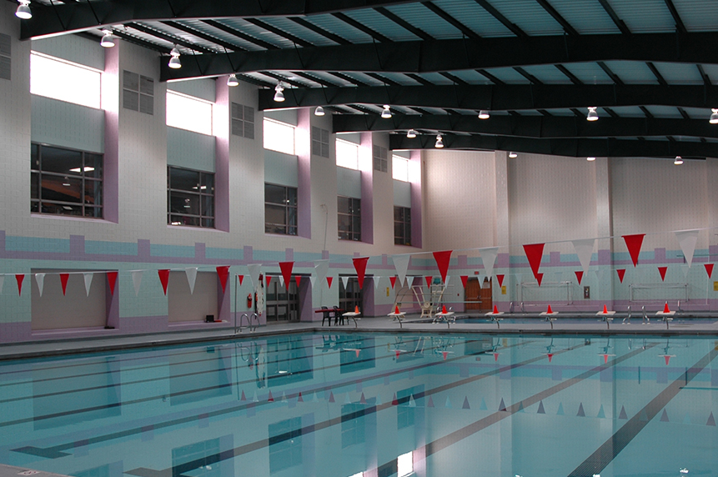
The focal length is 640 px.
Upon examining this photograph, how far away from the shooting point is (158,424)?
7.23 meters

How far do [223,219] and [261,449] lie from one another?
14.9 metres

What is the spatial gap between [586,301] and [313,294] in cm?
1090

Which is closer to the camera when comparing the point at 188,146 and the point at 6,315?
the point at 6,315

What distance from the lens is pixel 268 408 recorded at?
8033 mm

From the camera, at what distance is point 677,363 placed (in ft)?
36.8

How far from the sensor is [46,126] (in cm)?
1621

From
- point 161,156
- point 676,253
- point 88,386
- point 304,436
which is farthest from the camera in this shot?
point 676,253

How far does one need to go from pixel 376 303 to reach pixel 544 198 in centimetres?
831

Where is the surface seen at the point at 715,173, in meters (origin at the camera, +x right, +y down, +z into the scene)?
(13.13, -2.39, 23.09)

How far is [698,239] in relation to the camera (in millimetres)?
23096

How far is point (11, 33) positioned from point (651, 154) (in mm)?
19479

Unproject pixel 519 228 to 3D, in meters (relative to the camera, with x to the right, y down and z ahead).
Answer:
(6.93, -0.44, 27.32)

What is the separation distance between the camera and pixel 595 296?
25.0 meters

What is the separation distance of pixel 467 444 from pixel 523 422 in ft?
3.86

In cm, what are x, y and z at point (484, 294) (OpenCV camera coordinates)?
(560, 250, 2817)

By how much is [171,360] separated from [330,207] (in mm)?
11751

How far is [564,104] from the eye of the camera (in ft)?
51.0

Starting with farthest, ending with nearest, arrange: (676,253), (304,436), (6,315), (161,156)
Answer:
(676,253) > (161,156) > (6,315) > (304,436)

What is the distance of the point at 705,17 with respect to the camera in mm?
10751

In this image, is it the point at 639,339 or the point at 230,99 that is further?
the point at 230,99

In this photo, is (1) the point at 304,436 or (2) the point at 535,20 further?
(2) the point at 535,20

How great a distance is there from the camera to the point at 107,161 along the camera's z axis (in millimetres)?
17370
